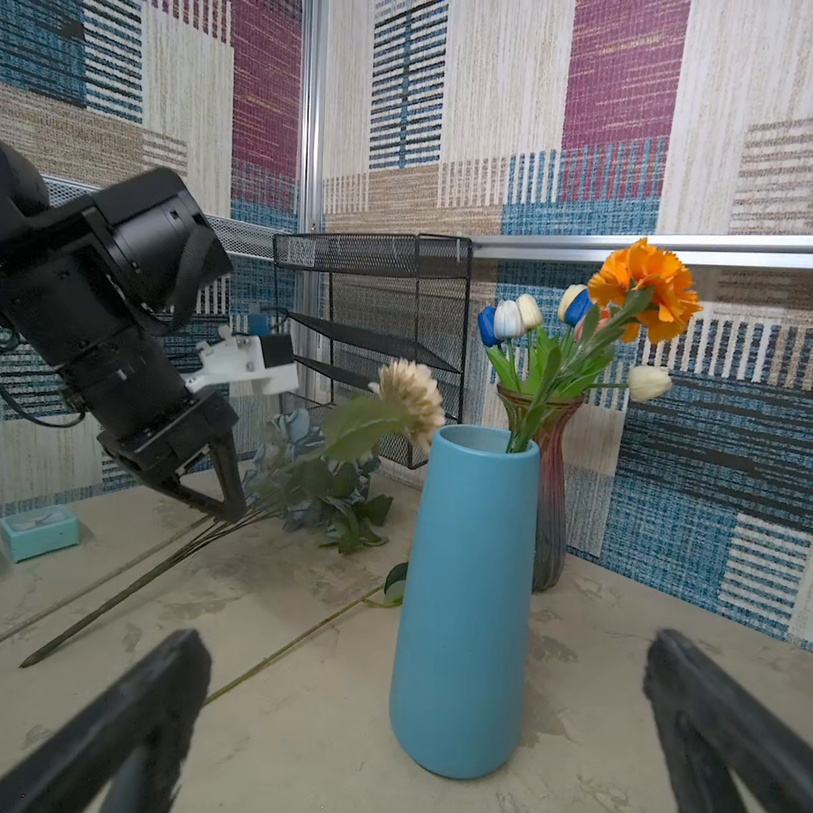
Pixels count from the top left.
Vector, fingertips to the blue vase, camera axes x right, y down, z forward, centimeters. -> [2.4, 9.2, 19.9]
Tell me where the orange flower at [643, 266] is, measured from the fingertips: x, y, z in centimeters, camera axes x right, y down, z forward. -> [15.3, -13.8, 22.5]
